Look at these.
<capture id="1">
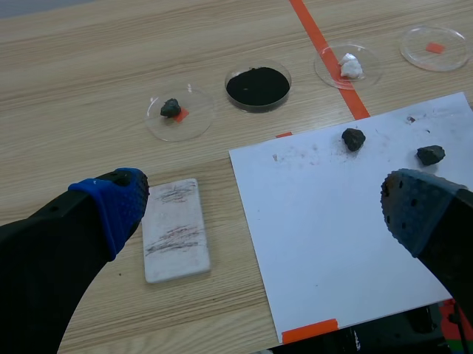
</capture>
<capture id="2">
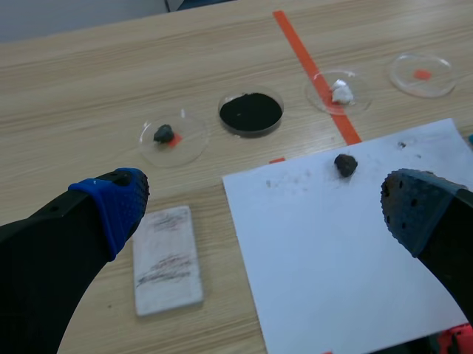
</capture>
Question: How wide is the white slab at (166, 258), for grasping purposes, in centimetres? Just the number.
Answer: 6.2

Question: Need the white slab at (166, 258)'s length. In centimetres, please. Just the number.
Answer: 9.9

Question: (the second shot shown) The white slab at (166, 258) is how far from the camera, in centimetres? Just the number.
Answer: 28.2

